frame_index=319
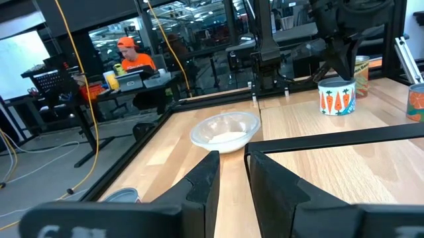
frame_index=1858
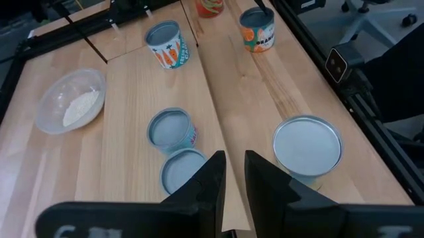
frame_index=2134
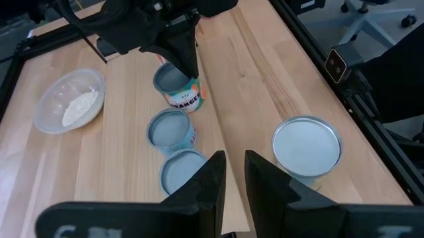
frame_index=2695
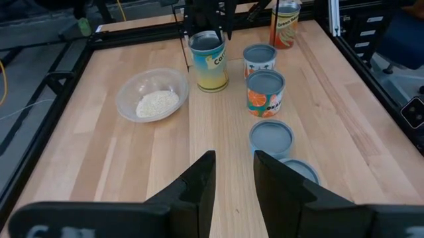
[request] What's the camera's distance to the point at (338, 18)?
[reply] around 594 mm
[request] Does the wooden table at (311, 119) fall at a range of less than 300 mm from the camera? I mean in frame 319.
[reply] no
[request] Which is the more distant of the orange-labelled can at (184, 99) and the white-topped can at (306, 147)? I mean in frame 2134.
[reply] the orange-labelled can
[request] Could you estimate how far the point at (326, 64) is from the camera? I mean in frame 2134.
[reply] around 348 mm
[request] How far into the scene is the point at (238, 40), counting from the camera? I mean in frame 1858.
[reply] around 464 mm
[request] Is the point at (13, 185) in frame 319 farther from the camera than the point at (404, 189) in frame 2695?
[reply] yes
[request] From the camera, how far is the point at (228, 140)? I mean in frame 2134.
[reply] around 347 mm
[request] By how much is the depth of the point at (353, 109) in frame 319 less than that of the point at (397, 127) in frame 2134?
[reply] 577 mm
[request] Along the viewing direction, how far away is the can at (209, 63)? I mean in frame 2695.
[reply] around 387 mm
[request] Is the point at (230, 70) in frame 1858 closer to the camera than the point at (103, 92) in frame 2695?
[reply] yes
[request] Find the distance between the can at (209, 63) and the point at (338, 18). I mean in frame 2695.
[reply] around 451 mm
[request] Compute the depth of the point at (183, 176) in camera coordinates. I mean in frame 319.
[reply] around 424 mm
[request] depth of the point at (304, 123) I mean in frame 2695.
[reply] around 422 mm
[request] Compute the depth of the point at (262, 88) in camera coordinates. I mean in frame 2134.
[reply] around 385 mm
